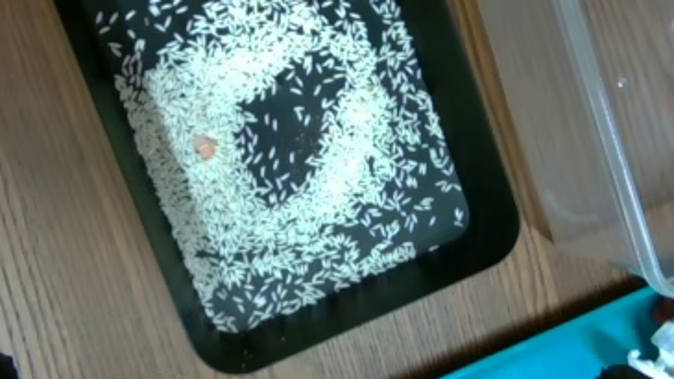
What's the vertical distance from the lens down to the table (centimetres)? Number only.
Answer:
33.9
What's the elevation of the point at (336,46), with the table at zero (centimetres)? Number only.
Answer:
0.0
